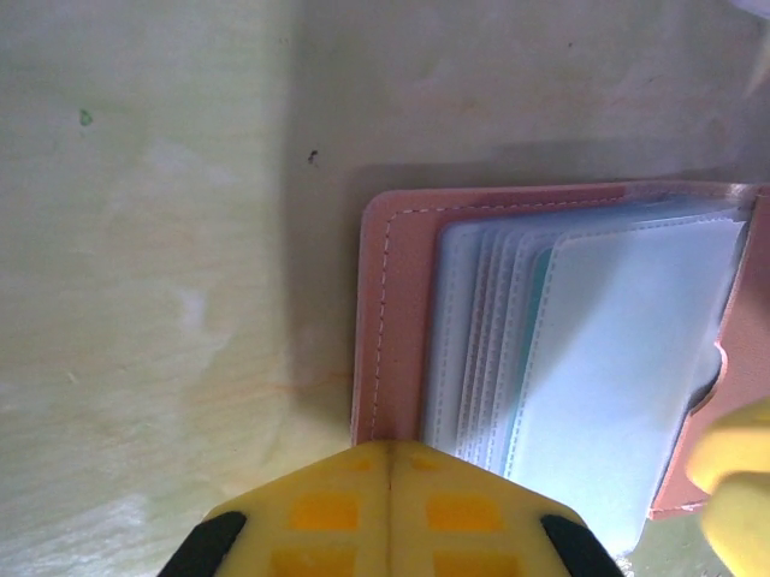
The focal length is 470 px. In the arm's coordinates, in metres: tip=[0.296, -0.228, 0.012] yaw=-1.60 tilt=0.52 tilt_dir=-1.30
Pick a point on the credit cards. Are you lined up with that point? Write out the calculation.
Credit cards: at (529, 348)
Spot straight below the gripper: (387, 432)
Gap right in the image ≈ 0.021 m
Gap up in the image ≈ 0.021 m
Image right, in the arm's axes = (cos(yaw), sin(yaw)) = (cos(-1.60), sin(-1.60)) = (-0.029, -1.000)
Image up, in the arm's axes = (-sin(yaw), cos(yaw)) = (1.000, -0.029)
Move = gap right × image right + gap up × image up = 0.021 × (-0.029, -1.000) + 0.021 × (1.000, -0.029) = (0.020, -0.022) m
Target = tip + move = (0.296, -0.228) + (0.020, -0.022) = (0.316, -0.250) m
Distance to move = √(0.020² + (-0.022)²) = 0.030 m
Lined up (within 0.02 m)? 0.030 ≥ 0.02, so no
